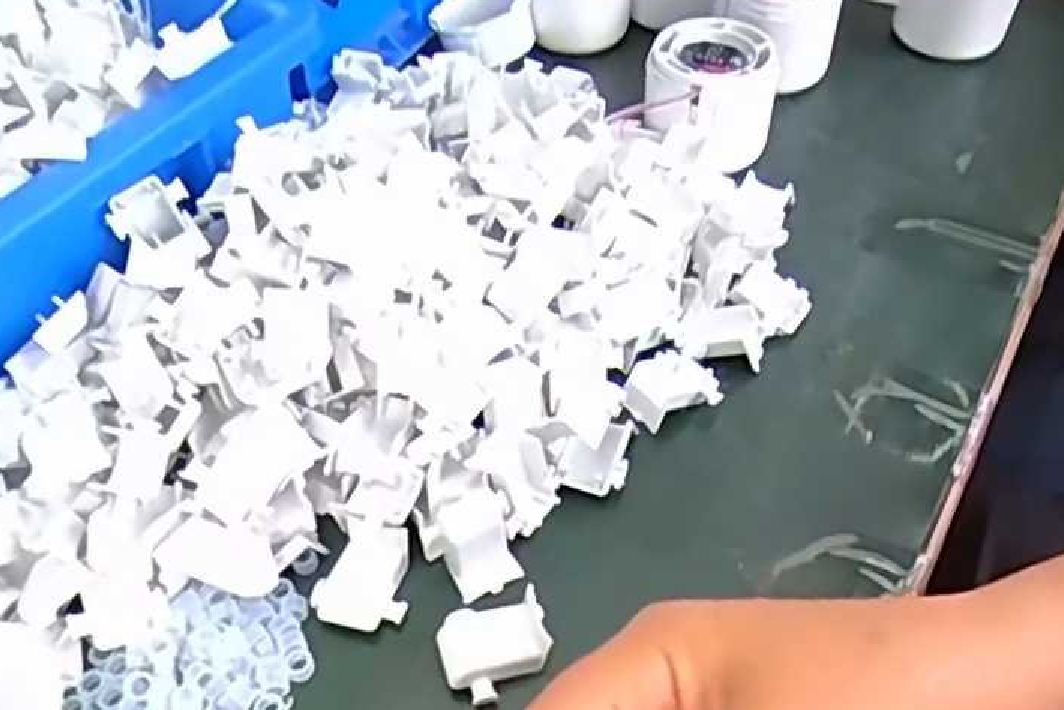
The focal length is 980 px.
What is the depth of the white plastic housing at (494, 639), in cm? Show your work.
Edge pixels: (444, 676), (551, 637)
Physical size ≈ 3.4 cm
Size in the image = √((551 - 444)² + (676 - 637)²) = 114 px
Distance = focal length · physical size / size in the image = 980 · 3.4 / 114 = 29.2 cm
